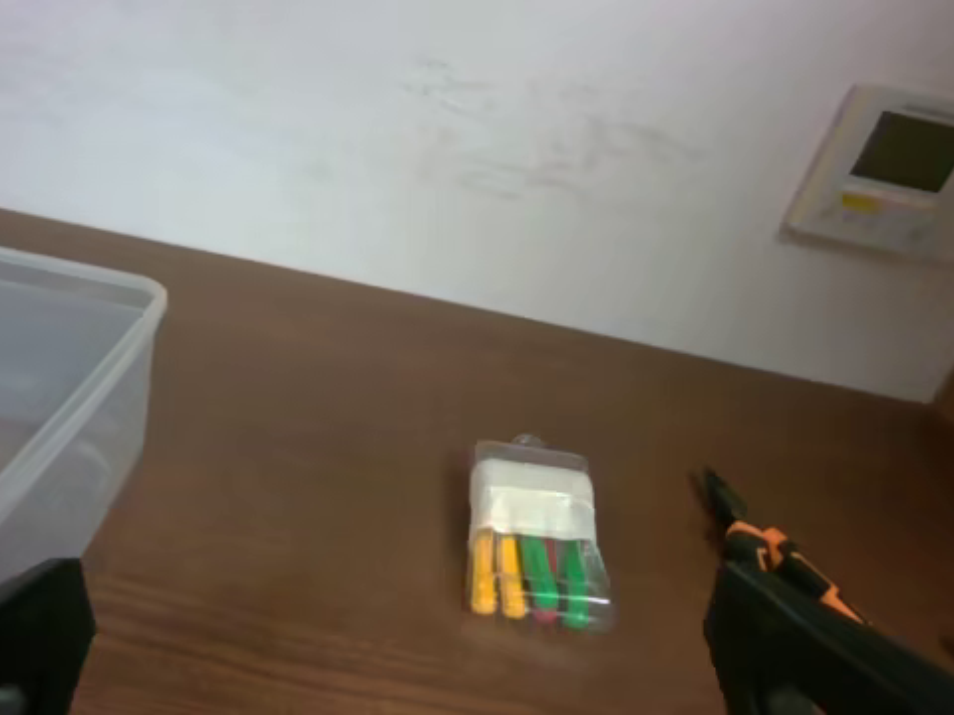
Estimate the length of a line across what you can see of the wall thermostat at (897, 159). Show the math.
Real size ≈ 12.8 cm
Endpoints: (880, 246), (911, 94)
Size in the image = √((911 − 880)² + (246 − 94)²) = 155 px
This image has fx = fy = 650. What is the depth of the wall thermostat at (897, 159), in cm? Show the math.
Distance = focal length × real size / size in the image = 650 × 12.8 / 155 = 53.7 cm
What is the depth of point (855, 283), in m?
0.60
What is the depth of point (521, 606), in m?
0.30
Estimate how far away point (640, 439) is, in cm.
48.3
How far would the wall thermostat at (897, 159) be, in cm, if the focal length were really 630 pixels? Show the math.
Distance = focal length × real size / size in the image = 630 × 12.8 / 155 = 52.0 cm
